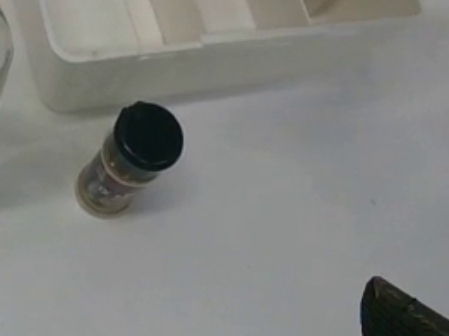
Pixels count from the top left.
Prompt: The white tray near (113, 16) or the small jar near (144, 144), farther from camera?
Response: The white tray

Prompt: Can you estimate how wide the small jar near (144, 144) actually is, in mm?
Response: 35mm

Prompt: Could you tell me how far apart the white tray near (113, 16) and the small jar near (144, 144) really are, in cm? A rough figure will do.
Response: 18cm

